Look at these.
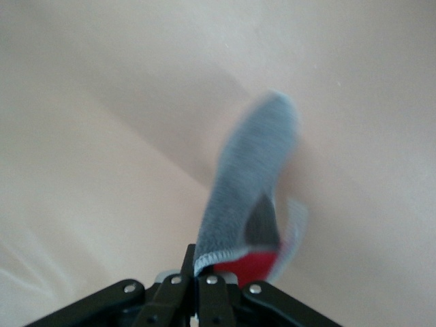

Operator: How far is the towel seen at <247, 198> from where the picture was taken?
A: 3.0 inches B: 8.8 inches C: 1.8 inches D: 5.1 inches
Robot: B
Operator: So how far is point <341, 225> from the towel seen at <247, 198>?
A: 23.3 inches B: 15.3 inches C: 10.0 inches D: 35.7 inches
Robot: C
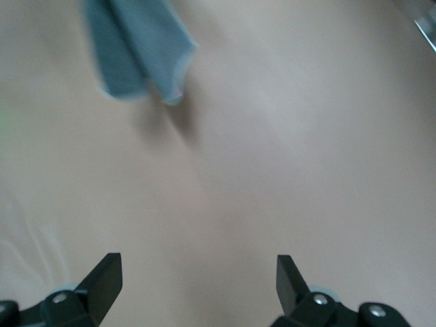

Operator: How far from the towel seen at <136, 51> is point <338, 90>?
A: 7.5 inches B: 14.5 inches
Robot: B
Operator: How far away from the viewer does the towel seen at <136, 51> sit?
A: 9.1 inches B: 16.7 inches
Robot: B
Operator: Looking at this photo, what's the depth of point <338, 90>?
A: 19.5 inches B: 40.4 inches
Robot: A
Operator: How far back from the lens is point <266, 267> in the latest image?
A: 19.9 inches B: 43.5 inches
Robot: A
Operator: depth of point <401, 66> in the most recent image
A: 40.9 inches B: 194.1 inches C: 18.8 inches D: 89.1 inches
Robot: C
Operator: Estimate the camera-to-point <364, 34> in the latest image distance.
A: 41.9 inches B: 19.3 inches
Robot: B
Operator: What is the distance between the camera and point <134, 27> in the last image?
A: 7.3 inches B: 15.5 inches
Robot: B
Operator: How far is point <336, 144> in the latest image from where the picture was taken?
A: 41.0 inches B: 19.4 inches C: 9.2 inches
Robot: B
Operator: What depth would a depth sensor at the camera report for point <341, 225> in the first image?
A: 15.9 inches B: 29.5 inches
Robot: A
